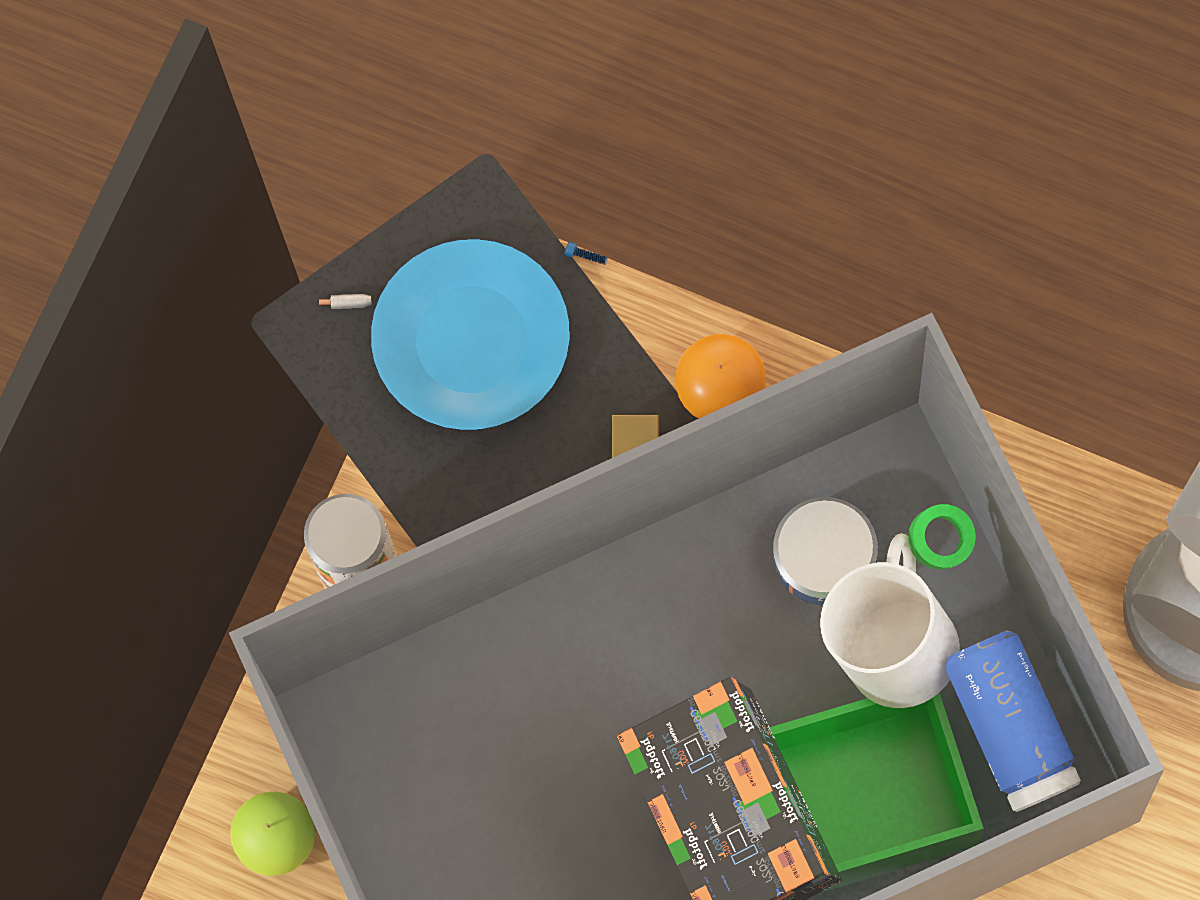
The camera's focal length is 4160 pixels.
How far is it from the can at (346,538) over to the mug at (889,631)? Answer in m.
approximately 0.44 m
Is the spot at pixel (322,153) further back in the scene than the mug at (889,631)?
yes
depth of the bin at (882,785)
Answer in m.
approximately 3.36 m
